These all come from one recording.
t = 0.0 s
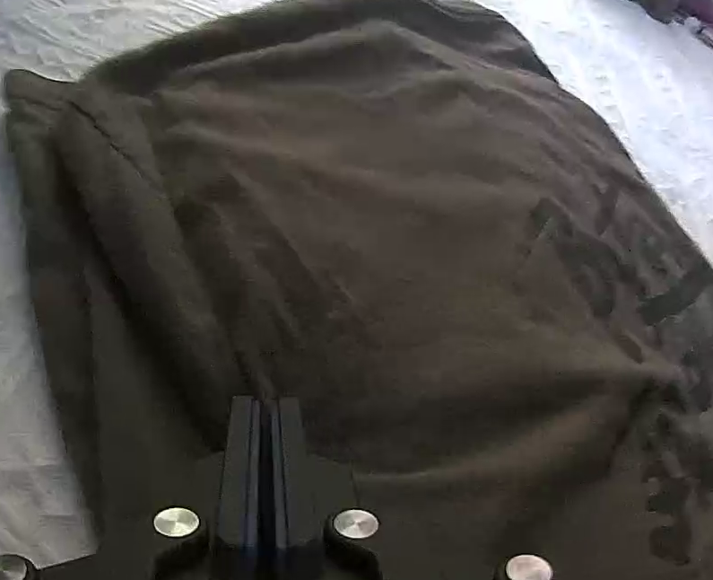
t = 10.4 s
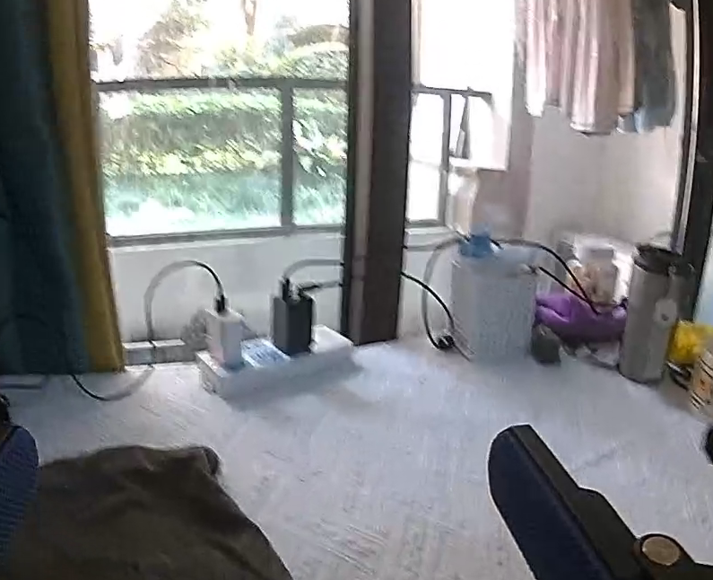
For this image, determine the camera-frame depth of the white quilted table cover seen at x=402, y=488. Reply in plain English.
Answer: Judging by eye, the white quilted table cover seen at x=402, y=488 is 47.2 cm from the camera.
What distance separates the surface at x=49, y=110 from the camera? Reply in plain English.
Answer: The surface at x=49, y=110 is at a depth of 44.9 cm.
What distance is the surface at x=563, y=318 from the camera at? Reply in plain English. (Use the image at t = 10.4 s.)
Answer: In camera coordinates, the surface at x=563, y=318 has a depth of 73.8 cm.
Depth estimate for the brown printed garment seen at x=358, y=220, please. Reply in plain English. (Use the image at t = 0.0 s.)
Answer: The range from the camera to the brown printed garment seen at x=358, y=220 is 16.3 cm.
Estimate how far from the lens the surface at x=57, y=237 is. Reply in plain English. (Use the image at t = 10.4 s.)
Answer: The distance between the lens and the surface at x=57, y=237 is 51.2 cm.
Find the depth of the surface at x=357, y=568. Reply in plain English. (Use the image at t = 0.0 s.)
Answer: The camera is separated from the surface at x=357, y=568 by 7.2 cm.
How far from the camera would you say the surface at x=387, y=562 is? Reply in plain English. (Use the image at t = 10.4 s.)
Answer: The z-distance from the camera to the surface at x=387, y=562 is 38.5 cm.
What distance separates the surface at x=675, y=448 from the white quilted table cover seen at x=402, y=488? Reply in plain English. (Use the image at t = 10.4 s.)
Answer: distance from the surface at x=675, y=448 to the white quilted table cover seen at x=402, y=488 is roughly 31.4 cm
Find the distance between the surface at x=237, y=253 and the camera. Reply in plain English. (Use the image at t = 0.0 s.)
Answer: Seen from the camera, the surface at x=237, y=253 lies at a depth of 14.5 cm.
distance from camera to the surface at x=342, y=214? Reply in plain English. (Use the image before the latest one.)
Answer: The image puts the surface at x=342, y=214 at a depth of 16.1 cm.
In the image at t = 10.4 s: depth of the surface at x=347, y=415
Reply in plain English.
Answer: The distance from the camera to the surface at x=347, y=415 comes out to 58.6 cm.
